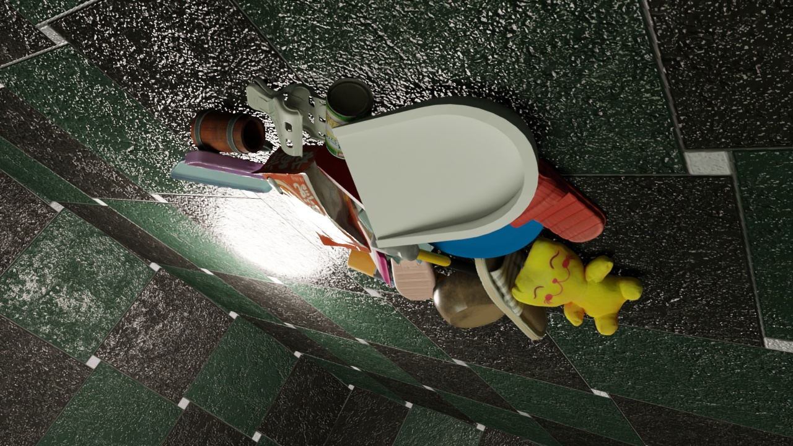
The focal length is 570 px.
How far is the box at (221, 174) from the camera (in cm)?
111.5
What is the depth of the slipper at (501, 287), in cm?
105.3
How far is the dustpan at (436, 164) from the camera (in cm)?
75.6
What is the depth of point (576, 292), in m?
0.926
